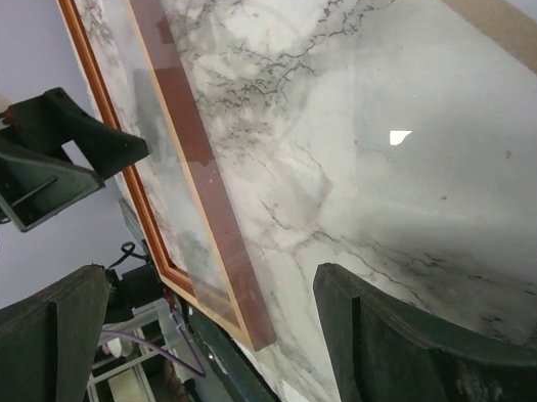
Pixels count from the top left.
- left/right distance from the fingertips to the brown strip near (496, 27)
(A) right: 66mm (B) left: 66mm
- A
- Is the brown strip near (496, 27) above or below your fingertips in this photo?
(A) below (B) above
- B
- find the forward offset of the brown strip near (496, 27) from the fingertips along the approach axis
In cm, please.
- 0.7cm
